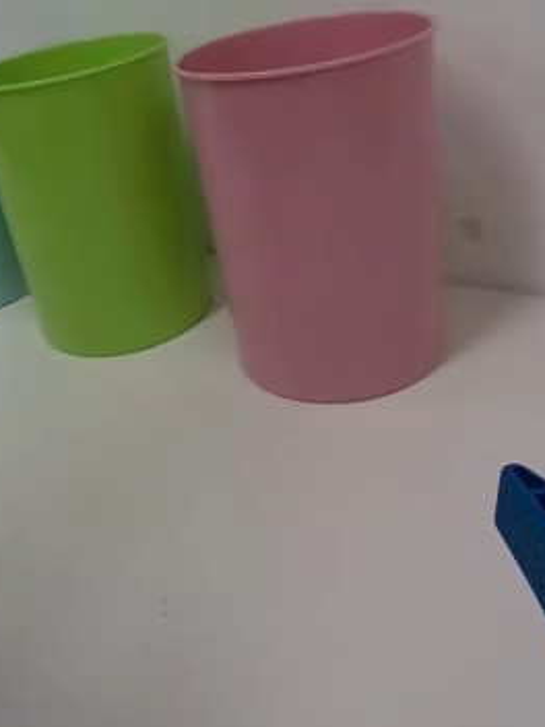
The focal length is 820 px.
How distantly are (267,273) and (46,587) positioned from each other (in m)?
0.222

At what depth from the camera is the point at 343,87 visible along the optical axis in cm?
43.0

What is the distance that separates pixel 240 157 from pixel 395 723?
0.295m

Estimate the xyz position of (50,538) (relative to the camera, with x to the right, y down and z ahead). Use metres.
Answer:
(-0.128, 0.100, 0.472)

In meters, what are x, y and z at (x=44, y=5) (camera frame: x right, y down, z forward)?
(-0.215, -0.340, 0.721)

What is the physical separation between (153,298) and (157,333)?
0.030 meters

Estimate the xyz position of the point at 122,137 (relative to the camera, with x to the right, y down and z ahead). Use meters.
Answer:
(-0.105, -0.159, 0.553)

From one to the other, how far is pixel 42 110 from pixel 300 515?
1.021 feet

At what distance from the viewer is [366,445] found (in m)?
0.506

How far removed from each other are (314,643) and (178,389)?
24.2cm

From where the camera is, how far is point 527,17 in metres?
0.519

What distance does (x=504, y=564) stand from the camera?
16.37 inches

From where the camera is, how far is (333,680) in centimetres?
37.3

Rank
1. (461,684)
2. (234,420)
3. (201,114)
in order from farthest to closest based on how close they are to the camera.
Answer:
1. (234,420)
2. (201,114)
3. (461,684)

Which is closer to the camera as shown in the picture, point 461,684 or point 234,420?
point 461,684

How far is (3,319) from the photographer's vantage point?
0.727 meters

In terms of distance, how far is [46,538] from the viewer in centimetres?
47.2

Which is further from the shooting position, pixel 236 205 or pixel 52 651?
pixel 236 205

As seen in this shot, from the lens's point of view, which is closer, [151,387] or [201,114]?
[201,114]

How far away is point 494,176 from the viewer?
23.30 inches

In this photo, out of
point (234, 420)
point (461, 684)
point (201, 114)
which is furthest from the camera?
point (234, 420)

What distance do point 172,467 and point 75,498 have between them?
6.2 cm

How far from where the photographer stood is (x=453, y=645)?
381mm
